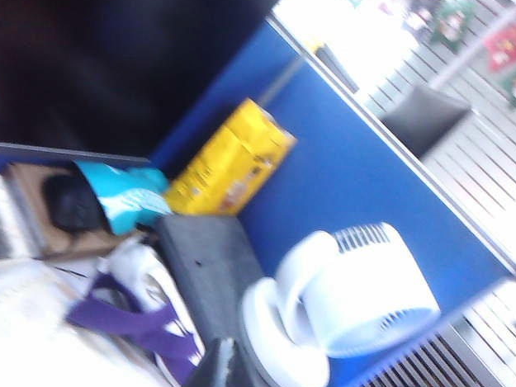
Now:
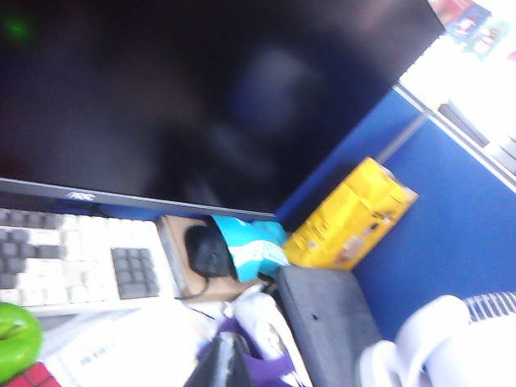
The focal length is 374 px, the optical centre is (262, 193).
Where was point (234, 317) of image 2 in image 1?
[109, 272]
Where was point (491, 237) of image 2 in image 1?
[358, 176]
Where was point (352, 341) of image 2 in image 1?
[236, 282]
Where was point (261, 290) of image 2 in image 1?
[140, 242]
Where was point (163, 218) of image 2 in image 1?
[12, 166]
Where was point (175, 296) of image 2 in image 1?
[34, 256]
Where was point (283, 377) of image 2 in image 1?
[165, 326]
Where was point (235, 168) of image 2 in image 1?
[95, 104]
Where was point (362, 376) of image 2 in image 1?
[244, 313]
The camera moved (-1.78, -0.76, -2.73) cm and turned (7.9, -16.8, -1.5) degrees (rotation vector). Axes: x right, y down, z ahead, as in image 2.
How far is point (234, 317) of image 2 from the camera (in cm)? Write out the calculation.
Match in image 1: (109, 272)
Lens distortion: small
With the camera's turn undone = (109, 272) rotated by (-7.9, 16.8, 1.5) degrees = (221, 318)
Parallax in x = 221 - 234 = -13 px
Pixels from centre = 221 - 262 = -41 px
Depth = (focal length × move right - pixels from centre × move ahead) / parallax = (374 × (-1.78) - (-41) × (-2.73)) / (-13) = (-665.72 - 111.93) / (-13) = -777.65 / (-13) = 59.8 cm
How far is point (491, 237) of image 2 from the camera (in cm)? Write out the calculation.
Match in image 1: (358, 176)
Lens distortion: small
With the camera's turn undone = (358, 176) rotated by (-7.9, 16.8, 1.5) degrees = (489, 234)
Parallax in y = 234 - 237 = -3 px, too small to triangulate
Depth ≈ 69.8 cm
